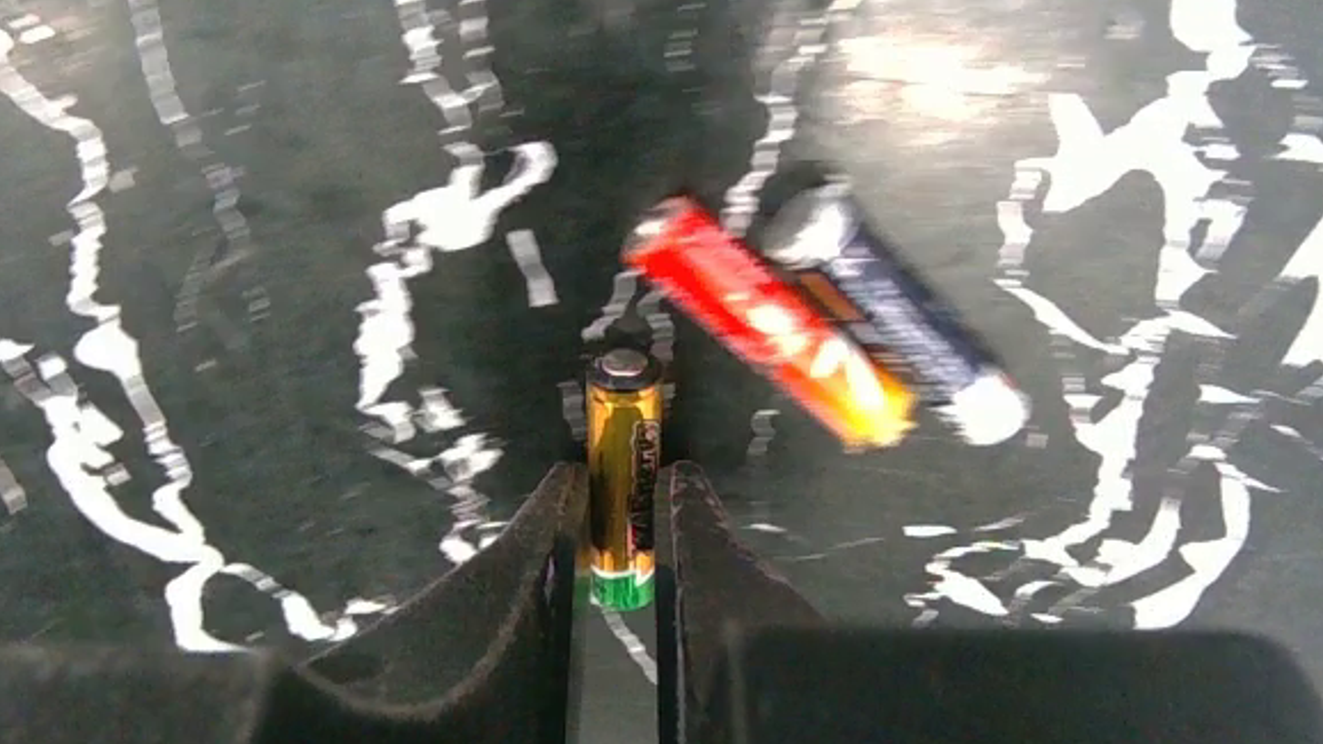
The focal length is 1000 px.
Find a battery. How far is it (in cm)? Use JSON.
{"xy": [690, 257], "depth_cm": 12.1}
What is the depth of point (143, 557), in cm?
16.4
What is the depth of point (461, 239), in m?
0.130
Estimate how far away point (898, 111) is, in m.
0.119
